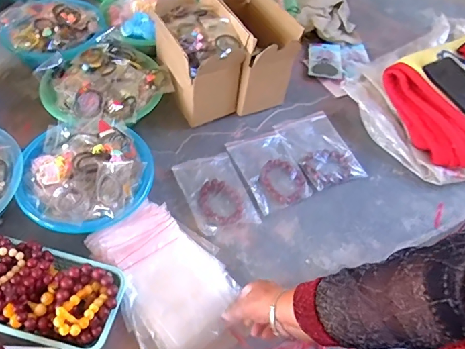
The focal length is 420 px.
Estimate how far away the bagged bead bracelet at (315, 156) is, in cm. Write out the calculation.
Opposite edges: (273, 126), (367, 176)
Real size ≈ 21.0 cm
Apparent size = √((367 - 273)² + (176 - 126)²) = 106 px
Distance from the camera = focal length · real size / apparent size = 420 · 21.0 / 106 = 83.2 cm
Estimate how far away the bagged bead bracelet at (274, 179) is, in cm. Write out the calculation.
Opposite edges: (251, 137), (288, 206)
Real size ≈ 14.8 cm
Apparent size = √((288 - 251)² + (206 - 137)²) = 78 px
Distance from the camera = focal length · real size / apparent size = 420 · 14.8 / 78 = 79.7 cm
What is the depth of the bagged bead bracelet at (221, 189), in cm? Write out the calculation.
Opposite edges: (172, 167), (260, 223)
Real size ≈ 19.1 cm
Apparent size = √((260 - 172)² + (223 - 167)²) = 104 px
Distance from the camera = focal length · real size / apparent size = 420 · 19.1 / 104 = 77.1 cm
